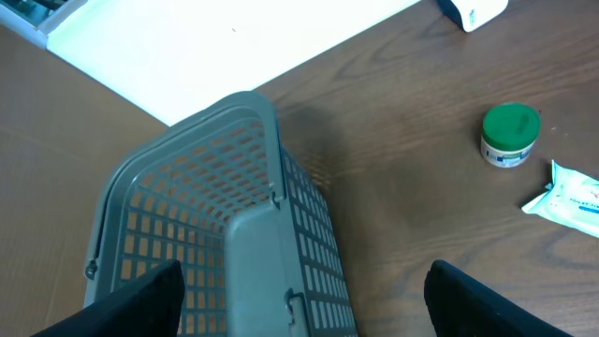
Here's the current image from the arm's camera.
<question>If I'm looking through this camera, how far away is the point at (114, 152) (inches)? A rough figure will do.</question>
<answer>27 in</answer>
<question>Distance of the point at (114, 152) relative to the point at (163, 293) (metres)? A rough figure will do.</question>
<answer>0.72 m</answer>
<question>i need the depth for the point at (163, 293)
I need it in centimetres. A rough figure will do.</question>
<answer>9 cm</answer>
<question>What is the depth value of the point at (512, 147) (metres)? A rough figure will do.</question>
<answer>0.41 m</answer>
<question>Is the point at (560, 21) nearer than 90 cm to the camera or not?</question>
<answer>yes</answer>
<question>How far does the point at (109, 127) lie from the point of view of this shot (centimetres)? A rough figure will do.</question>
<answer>70 cm</answer>
